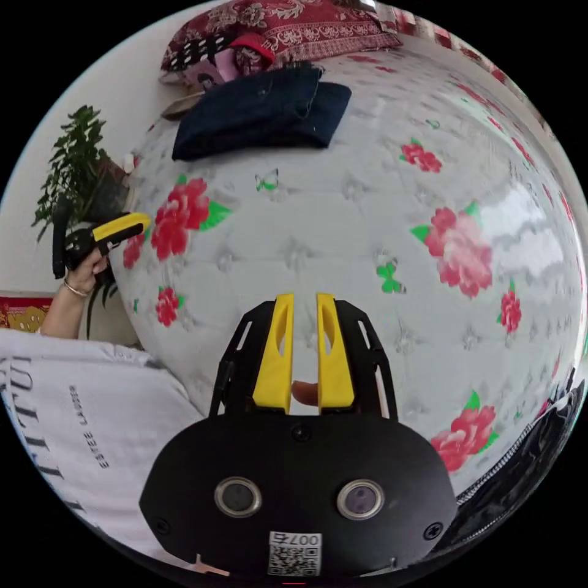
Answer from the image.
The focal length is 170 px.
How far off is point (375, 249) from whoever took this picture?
26.1cm
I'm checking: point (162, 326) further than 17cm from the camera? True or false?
true
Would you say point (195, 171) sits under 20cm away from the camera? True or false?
false
